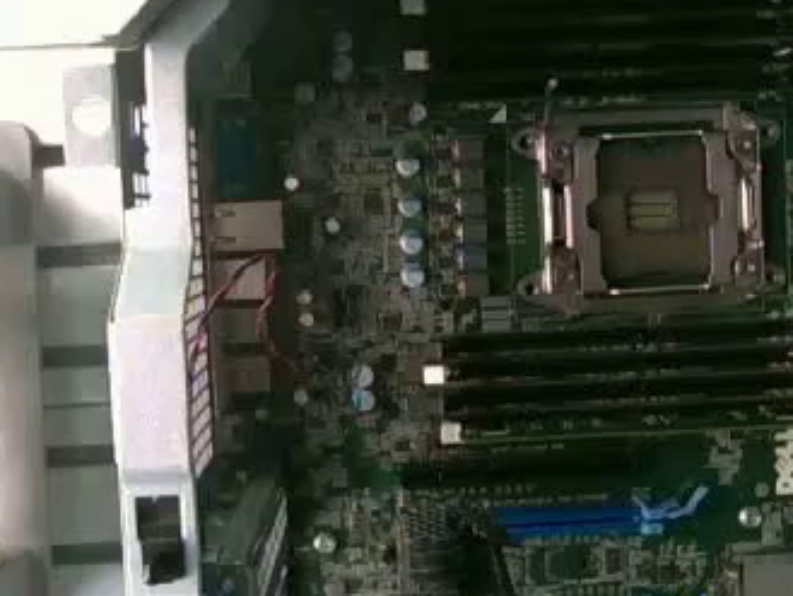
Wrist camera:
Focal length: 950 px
**Question:** what sideways direction should the motherboard at (611, 273) move in to be centred in the image horizontally?
**Answer:** Left

**Question:** Given the location of the motherboard at (611, 273), what camera-frame translation (left/right, up/down, forward/back) would bring the processor socket at (654, 194) to it?
**Answer:** 0.016m left, 0.030m down and 0.000m forward

**Question:** is a 0.05m opening between the fingers wide enough for the processor socket? Return a boolean.
**Answer:** False

